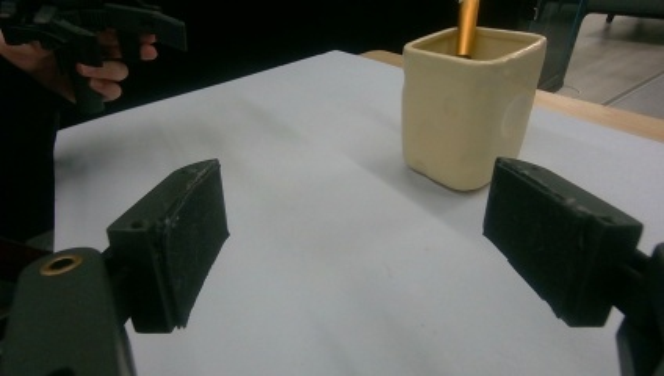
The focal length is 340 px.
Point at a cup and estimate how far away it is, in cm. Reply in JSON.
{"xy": [467, 96], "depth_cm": 23.1}
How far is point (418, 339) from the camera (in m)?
0.188
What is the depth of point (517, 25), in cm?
135.2
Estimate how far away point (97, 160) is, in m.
0.408
